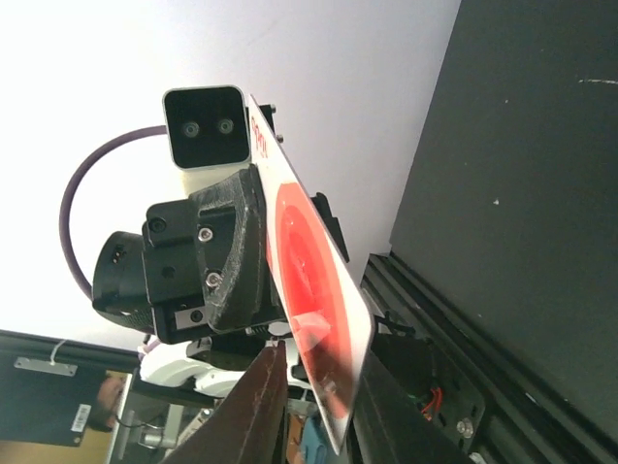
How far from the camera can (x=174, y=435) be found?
2.671 ft

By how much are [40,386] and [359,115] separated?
0.81m

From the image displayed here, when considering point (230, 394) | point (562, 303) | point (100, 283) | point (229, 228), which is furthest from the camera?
point (562, 303)

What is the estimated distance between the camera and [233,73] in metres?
0.63

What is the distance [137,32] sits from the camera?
588 mm

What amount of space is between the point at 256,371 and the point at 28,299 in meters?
0.76

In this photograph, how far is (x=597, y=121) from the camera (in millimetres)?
286

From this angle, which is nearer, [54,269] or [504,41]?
[504,41]

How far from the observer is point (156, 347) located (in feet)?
1.47

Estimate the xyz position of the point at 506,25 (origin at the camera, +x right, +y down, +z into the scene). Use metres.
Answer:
(0.228, -0.238, 0.436)

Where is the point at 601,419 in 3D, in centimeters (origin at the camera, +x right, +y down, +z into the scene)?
(18.2, 11.7, 23.6)

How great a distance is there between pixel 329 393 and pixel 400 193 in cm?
65.3

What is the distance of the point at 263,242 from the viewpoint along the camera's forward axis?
127 millimetres

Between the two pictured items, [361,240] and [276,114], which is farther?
[361,240]

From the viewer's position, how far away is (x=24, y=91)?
1.918 ft

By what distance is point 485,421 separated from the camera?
0.32 meters

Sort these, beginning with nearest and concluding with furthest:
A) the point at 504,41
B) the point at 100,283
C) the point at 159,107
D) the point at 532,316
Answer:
1. the point at 100,283
2. the point at 532,316
3. the point at 504,41
4. the point at 159,107

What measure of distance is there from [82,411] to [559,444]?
838 mm

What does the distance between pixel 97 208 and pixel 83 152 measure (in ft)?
0.30

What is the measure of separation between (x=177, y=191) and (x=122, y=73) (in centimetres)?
20.4

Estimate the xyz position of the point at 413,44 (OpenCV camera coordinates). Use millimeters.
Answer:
(179, -321, 649)

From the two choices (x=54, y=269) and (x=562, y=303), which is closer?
(x=562, y=303)

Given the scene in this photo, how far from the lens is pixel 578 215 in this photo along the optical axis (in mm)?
283
